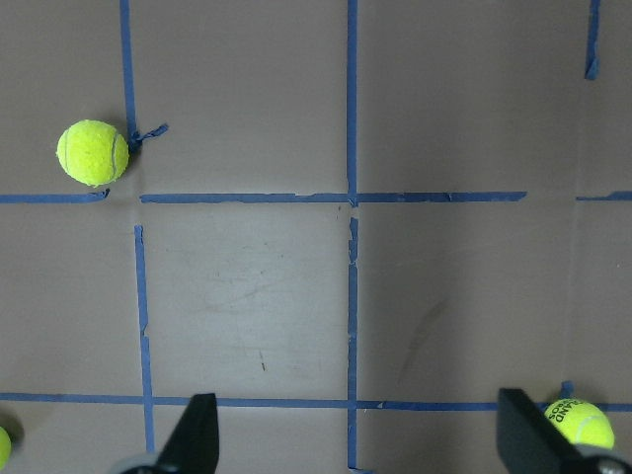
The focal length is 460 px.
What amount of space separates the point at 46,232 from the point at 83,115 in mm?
140

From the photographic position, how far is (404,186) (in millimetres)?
494

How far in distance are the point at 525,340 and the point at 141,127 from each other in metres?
0.486

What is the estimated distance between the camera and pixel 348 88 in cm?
48.2

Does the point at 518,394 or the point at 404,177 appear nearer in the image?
the point at 518,394

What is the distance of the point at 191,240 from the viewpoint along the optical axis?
51.4 centimetres

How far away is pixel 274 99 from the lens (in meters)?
0.487

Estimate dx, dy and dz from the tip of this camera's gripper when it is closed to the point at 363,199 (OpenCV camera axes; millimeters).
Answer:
(36, -98, 338)

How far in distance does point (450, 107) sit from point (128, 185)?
360mm

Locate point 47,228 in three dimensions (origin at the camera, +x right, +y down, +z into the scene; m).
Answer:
(-0.310, -0.009, 0.519)

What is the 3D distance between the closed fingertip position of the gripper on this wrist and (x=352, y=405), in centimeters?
39.7

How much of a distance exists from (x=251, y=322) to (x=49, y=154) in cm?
29.2

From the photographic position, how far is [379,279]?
510 millimetres

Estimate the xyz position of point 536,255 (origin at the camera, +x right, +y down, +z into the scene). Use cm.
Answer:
(23.6, 2.1, 49.7)

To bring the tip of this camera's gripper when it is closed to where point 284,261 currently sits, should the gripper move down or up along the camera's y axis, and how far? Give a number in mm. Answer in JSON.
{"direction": "up", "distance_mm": 30}

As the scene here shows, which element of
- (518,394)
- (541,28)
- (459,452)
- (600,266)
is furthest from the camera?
(459,452)

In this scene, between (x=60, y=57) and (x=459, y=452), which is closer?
(x=60, y=57)

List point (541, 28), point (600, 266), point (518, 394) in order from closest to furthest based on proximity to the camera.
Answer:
1. point (518, 394)
2. point (541, 28)
3. point (600, 266)

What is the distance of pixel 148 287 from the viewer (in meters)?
0.524

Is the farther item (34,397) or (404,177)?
(34,397)

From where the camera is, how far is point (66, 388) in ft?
1.793

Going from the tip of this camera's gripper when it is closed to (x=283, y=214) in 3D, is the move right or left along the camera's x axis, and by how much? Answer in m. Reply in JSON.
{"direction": "left", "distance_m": 0.052}

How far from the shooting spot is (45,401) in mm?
550

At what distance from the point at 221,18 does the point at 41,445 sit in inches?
21.59

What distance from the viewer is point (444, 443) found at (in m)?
0.533

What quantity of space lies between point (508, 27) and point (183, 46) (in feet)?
1.110

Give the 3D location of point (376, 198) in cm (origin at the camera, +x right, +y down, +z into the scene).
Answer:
(6.1, -4.0, 49.7)
